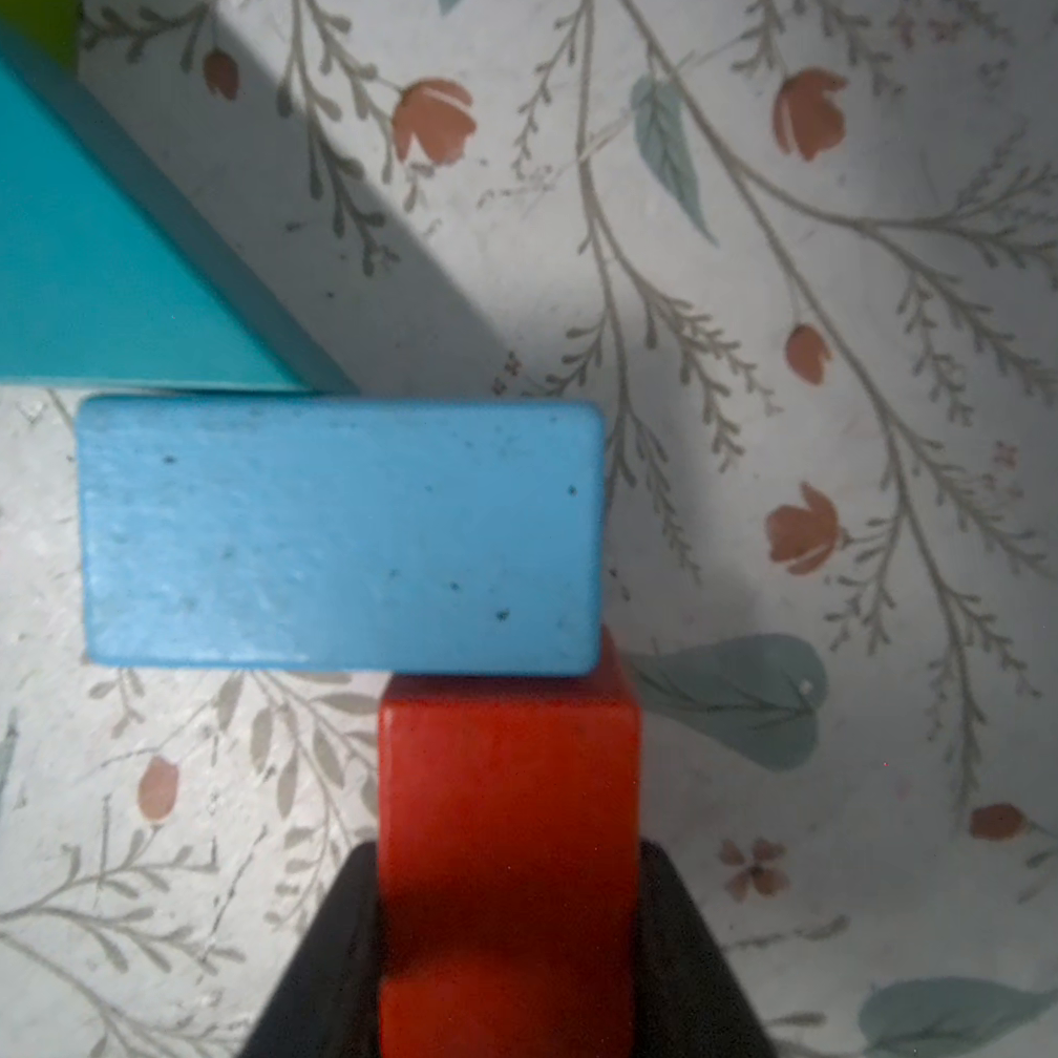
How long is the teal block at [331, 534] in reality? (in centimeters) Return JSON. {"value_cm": 5.7}
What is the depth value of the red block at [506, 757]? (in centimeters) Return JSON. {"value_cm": 7.7}
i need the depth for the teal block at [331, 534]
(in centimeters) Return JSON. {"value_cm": 7.7}
